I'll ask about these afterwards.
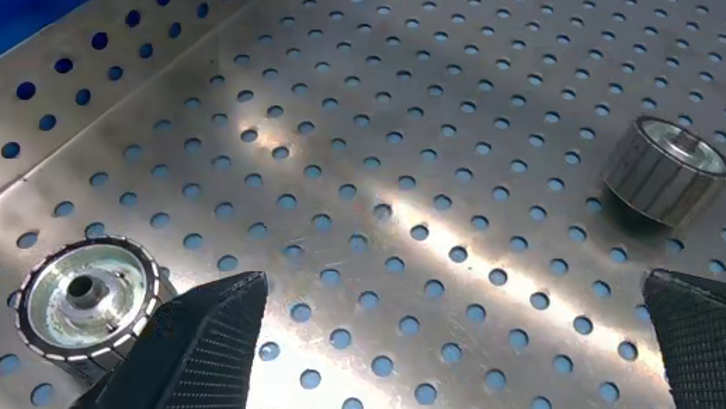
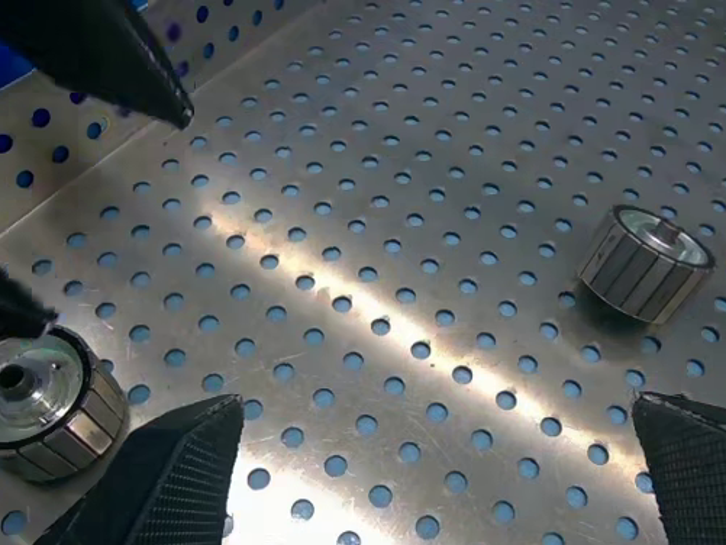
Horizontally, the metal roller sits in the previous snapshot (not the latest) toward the right.
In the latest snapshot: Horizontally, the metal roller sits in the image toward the right.
